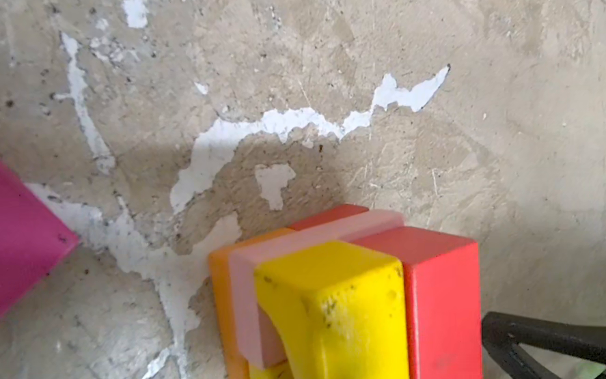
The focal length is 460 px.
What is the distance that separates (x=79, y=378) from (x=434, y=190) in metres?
0.154

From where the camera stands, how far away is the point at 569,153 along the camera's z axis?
0.292 metres

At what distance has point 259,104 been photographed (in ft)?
0.513

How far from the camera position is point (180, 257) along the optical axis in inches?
5.70

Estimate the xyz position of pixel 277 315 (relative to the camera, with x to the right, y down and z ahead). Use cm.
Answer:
(-0.6, 2.8, 11.4)

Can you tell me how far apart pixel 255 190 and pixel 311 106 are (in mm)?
37

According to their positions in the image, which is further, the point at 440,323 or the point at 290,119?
the point at 290,119

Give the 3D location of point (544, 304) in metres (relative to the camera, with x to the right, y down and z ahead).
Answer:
(0.154, 0.068, 0.282)

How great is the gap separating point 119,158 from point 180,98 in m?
0.024

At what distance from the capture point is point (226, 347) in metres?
0.151

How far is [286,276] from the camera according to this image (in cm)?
11.2

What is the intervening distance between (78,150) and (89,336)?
0.047 meters

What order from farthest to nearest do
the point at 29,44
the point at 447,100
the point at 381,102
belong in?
1. the point at 447,100
2. the point at 381,102
3. the point at 29,44

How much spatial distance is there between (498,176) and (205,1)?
0.176 m

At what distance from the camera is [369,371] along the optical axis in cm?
11.1

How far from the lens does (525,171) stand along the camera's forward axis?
10.22 inches

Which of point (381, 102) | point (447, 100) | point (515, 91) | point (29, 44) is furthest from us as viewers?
point (515, 91)

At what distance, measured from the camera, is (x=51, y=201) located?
0.125 meters

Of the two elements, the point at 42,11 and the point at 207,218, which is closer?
the point at 42,11

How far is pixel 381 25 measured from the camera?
0.187 m

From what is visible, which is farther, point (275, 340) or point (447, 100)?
point (447, 100)

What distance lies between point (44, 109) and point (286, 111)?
0.238 ft

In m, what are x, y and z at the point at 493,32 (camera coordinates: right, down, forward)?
(0.102, -0.079, 0.234)
